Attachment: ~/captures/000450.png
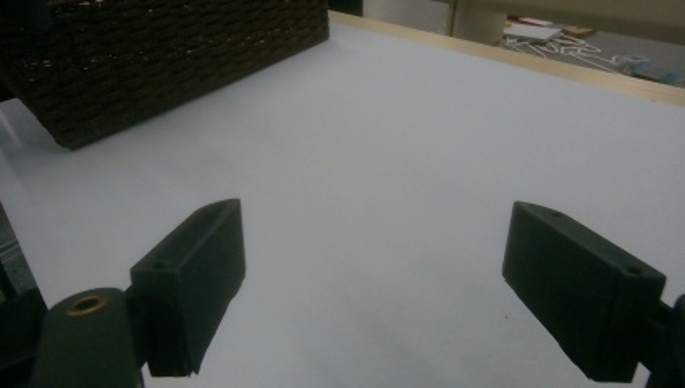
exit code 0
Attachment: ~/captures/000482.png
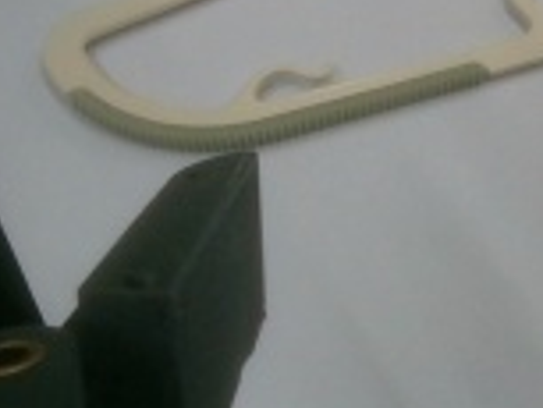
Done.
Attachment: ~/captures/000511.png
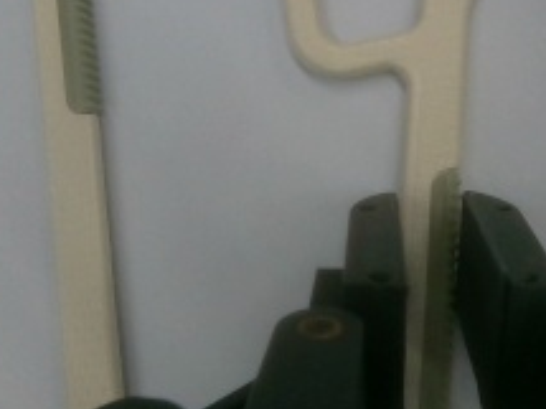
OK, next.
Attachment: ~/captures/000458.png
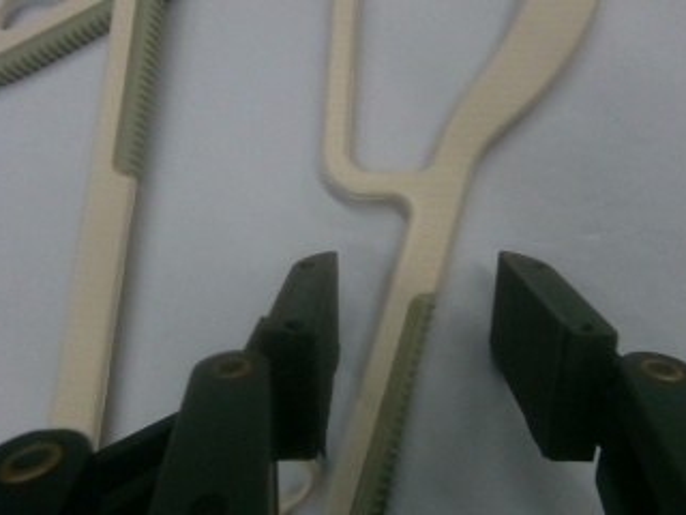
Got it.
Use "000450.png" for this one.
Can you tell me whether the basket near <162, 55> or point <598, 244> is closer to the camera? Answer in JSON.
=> {"answer": "point <598, 244>"}
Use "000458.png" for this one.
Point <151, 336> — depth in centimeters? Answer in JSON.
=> {"answer_cm": 11.8}
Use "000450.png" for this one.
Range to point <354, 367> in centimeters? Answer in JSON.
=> {"answer_cm": 18.5}
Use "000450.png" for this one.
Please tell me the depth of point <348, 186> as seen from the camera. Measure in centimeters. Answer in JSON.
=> {"answer_cm": 28.7}
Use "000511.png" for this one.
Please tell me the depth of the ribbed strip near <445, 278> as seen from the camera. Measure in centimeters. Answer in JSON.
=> {"answer_cm": 9.0}
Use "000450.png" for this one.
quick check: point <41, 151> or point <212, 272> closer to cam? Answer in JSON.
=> {"answer": "point <212, 272>"}
